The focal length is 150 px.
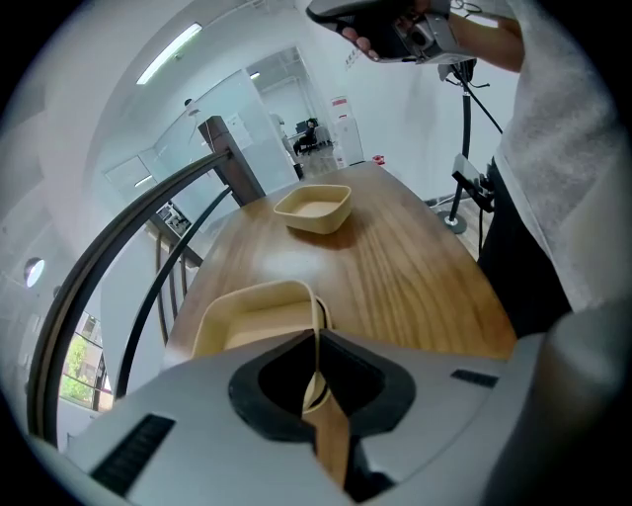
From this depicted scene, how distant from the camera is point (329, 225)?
268 mm

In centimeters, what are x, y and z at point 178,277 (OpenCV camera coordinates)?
(-181.1, 28.5, 156.4)

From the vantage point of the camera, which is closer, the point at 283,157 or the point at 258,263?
the point at 258,263

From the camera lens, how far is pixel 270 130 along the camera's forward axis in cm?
218.1

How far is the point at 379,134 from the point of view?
48.34 inches

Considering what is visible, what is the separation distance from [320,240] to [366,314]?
0.523ft

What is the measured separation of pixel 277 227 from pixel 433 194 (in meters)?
1.475

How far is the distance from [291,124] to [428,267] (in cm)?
546.9

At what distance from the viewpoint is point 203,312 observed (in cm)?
26.0

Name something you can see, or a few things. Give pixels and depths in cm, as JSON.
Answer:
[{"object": "tray", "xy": [251, 319], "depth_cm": 18.4}]

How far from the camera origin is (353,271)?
0.692ft

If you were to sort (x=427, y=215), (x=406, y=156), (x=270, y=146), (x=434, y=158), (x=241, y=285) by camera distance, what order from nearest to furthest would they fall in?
(x=427, y=215) < (x=241, y=285) < (x=434, y=158) < (x=406, y=156) < (x=270, y=146)

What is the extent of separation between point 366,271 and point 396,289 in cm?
4.7

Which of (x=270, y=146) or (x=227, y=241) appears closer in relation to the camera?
(x=227, y=241)

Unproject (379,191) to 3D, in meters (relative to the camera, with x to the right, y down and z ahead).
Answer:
(0.155, -0.154, 0.322)

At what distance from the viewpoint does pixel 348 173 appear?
0.450 metres

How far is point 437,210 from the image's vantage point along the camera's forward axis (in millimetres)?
1138

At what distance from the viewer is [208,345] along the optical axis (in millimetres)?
156
